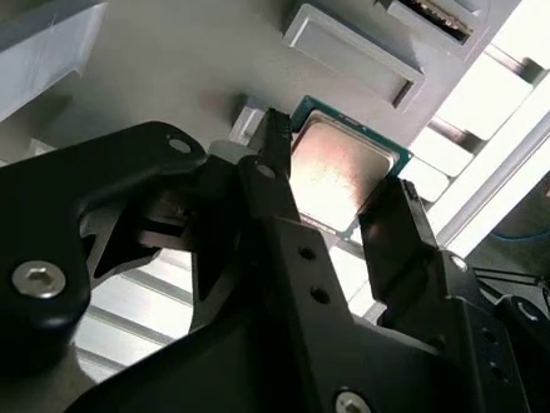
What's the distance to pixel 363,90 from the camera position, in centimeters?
around 21.0 centimeters
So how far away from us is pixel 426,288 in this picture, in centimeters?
around 11.4 centimeters
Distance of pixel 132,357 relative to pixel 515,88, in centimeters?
around 26.9 centimeters
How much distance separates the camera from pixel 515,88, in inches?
around 8.4 inches
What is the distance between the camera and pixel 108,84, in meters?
around 0.218 meters
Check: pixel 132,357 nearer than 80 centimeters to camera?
yes
